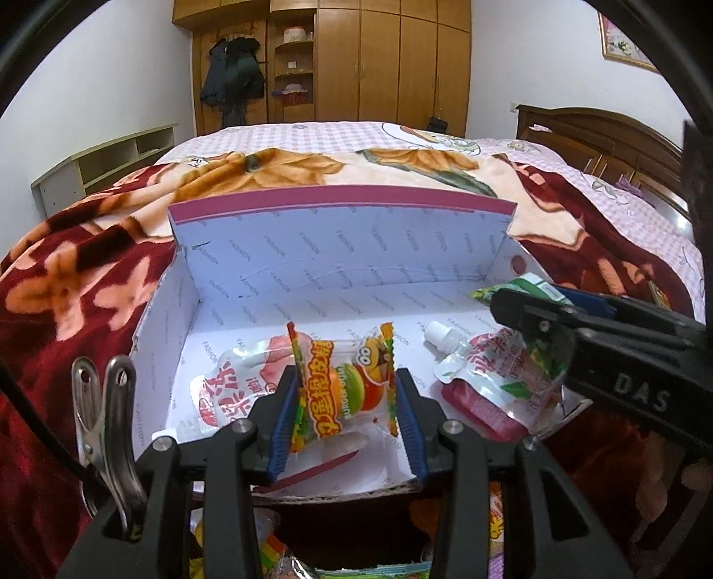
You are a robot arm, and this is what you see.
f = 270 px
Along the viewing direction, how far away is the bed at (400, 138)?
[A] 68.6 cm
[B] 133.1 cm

A

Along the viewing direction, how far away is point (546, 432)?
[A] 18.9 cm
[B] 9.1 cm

B

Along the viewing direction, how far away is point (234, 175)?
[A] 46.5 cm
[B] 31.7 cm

A

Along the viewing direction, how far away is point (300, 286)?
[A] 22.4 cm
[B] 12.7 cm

A

